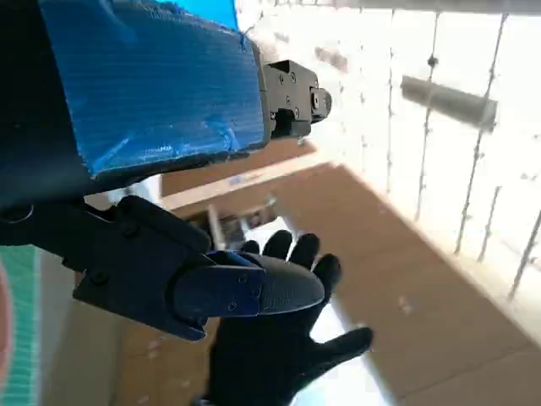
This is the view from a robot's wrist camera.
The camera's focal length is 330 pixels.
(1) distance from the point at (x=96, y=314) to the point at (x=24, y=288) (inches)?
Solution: 80.0 inches.
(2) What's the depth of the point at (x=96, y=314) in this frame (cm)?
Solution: 218.0 centimetres.
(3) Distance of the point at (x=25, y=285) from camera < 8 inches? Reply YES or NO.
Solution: NO.
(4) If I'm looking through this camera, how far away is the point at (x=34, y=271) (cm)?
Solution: 46.2 centimetres.
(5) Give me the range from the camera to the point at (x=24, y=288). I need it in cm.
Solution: 42.8 centimetres.
